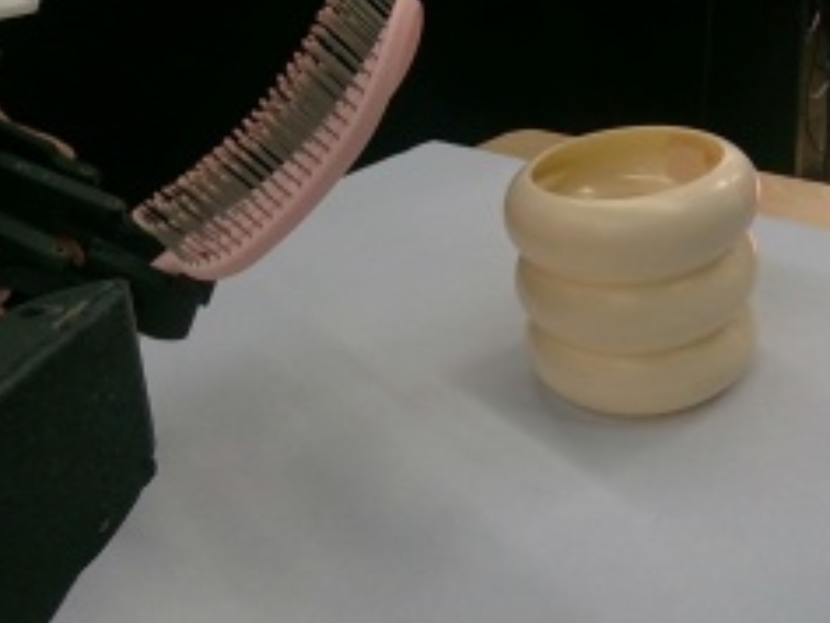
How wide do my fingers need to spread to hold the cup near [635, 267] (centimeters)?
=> About 9.6cm
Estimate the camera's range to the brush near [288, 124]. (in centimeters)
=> About 24.7cm
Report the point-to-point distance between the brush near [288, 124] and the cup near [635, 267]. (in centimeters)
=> About 13.4cm
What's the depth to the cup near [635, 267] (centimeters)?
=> About 28.4cm
